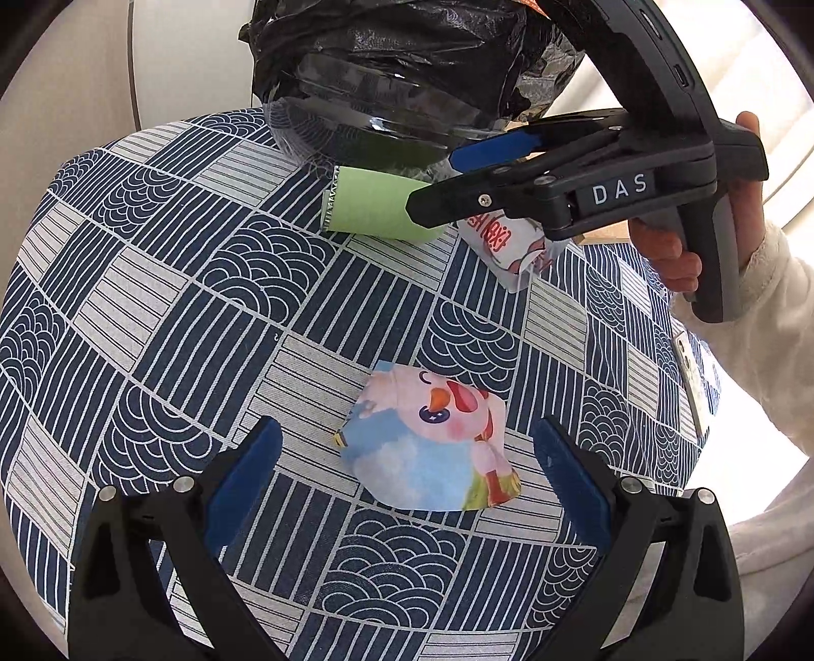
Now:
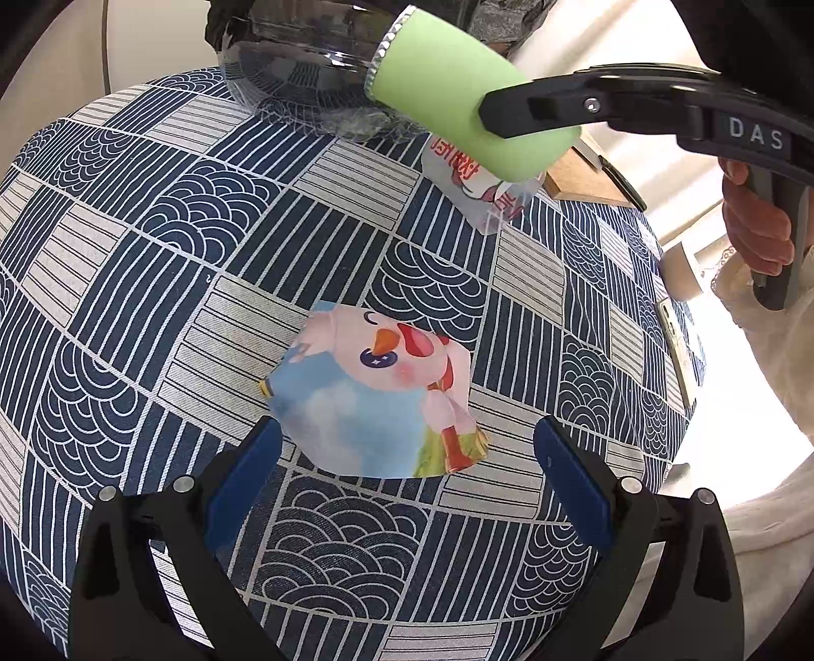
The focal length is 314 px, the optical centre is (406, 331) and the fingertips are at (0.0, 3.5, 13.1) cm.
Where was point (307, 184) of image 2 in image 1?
[359, 245]
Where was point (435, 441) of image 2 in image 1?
[481, 482]
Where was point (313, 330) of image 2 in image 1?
[376, 389]
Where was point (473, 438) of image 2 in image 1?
[509, 478]
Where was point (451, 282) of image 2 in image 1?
[488, 338]
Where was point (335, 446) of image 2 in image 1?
[399, 486]
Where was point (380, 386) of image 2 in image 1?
[437, 438]
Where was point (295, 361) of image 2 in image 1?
[364, 417]
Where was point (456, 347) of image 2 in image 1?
[494, 398]
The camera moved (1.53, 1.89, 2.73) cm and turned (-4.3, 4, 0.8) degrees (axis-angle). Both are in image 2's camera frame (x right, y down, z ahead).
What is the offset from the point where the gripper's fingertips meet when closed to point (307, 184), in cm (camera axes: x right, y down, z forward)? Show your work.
Match in image 1: (359, 245)
Lens distortion: too large to triangulate
Estimated depth ≈ 18.2 cm
Right of the camera ≈ -6.4 cm
Down from the camera ≈ -9.6 cm
Offset = (right, down, depth) - fingertips = (-6.4, -9.6, 18.2) - (0.0, 3.5, 13.1) = (-6.4, -13.1, 5.1) cm
Would the fingertips close on that exact spot? no
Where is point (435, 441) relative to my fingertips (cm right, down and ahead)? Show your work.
Match in image 1: (481, 482)
Lens distortion: too large to triangulate
Estimated depth ≈ 11.1 cm
Right of the camera ≈ 1.1 cm
Down from the camera ≈ 4.1 cm
Offset = (right, down, depth) - fingertips = (1.1, 4.1, 11.1) - (0.0, 3.5, 13.1) = (1.1, 0.6, -2.0) cm
Would the fingertips close on that exact spot? yes
